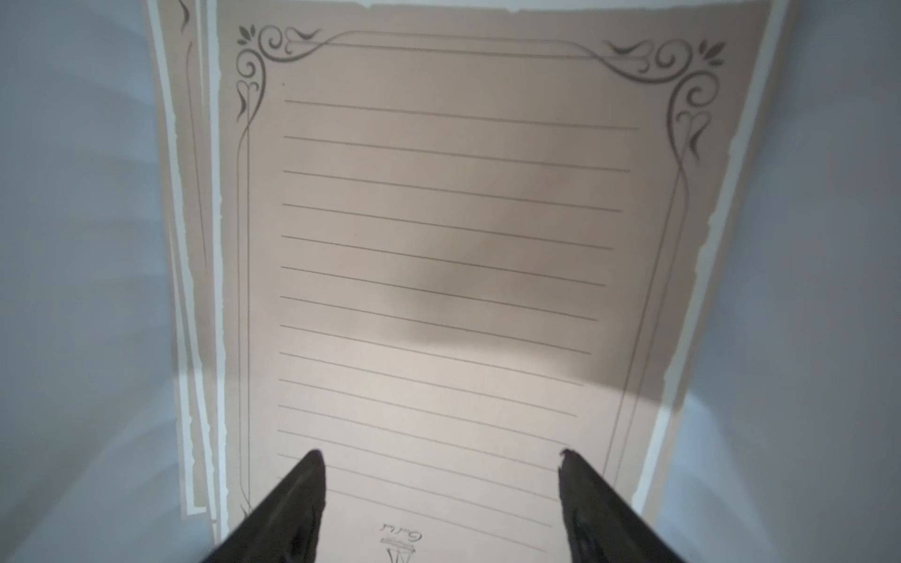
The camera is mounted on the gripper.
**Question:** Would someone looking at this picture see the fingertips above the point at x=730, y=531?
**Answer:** Yes.

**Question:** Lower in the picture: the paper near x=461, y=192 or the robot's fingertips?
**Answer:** The robot's fingertips are lower in the picture.

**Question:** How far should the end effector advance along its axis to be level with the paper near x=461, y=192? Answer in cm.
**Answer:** 5.5 centimetres ahead.

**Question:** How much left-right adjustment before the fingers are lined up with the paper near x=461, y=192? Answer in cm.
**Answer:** My estimate is 0.7 centimetres to the right.

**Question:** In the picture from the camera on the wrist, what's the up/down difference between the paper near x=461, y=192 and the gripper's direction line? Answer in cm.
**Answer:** 6.4 centimetres up.

